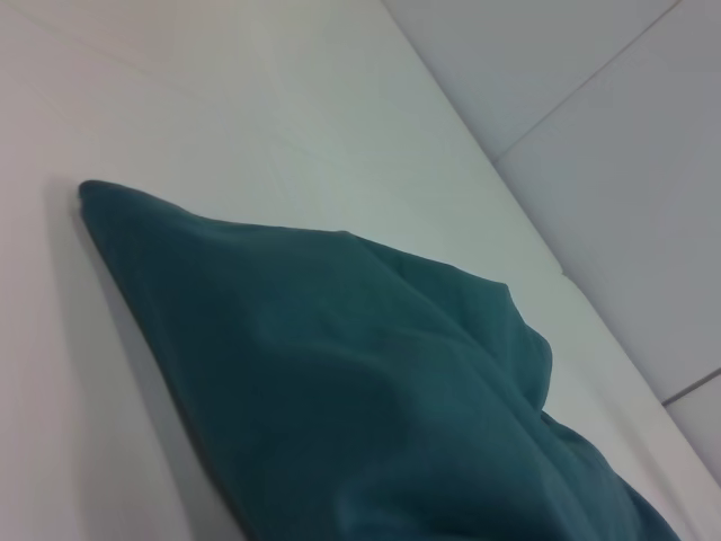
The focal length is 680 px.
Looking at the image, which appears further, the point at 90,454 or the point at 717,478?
the point at 717,478

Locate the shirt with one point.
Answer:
[372,384]

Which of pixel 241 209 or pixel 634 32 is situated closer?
pixel 241 209

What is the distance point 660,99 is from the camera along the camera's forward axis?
836 mm

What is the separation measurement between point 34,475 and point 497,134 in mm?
871

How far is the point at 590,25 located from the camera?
89.8 centimetres

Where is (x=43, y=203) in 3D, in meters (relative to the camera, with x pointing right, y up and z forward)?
(-0.106, 0.025, 0.238)

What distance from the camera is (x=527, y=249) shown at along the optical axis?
776mm

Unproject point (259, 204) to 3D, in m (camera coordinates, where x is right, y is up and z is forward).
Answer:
(-0.049, 0.037, 0.357)

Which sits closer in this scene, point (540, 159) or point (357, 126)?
point (357, 126)

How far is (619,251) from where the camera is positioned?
842 millimetres

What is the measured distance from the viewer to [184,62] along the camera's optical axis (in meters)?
0.400

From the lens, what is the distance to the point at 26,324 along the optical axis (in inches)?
7.89

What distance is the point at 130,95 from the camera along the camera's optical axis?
330mm

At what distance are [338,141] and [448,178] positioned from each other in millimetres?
217

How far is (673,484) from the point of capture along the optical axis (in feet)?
1.974

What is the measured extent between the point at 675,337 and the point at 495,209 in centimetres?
25.4

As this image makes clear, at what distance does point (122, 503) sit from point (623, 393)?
589 millimetres
